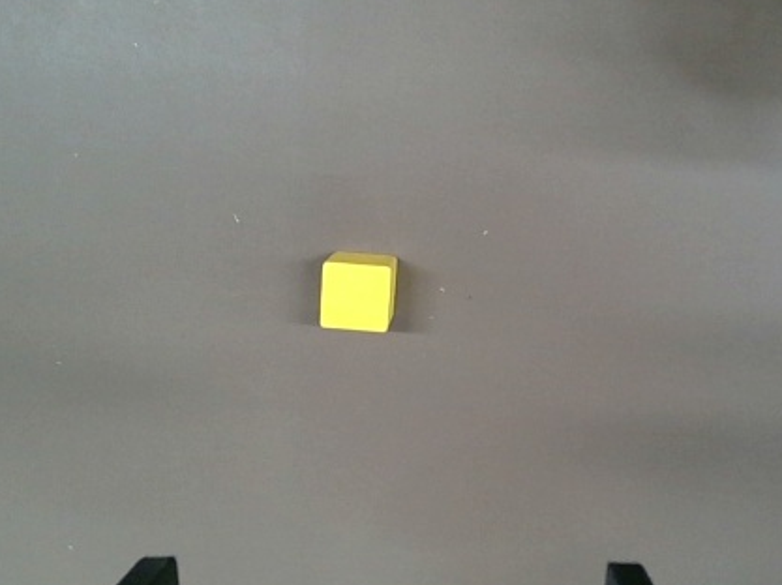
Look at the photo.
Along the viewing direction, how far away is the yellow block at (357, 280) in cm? 52.1 cm
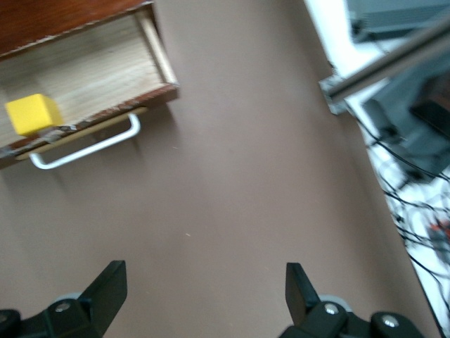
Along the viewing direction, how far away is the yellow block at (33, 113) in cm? 39.5 cm
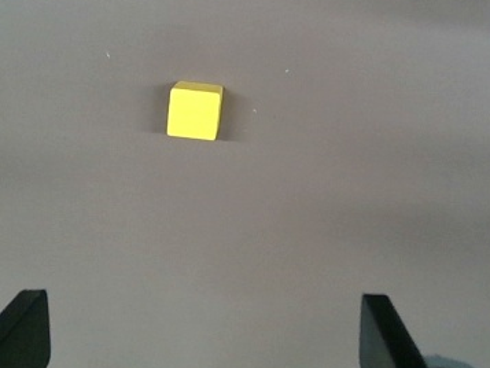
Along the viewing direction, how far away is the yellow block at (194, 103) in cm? 52.9 cm
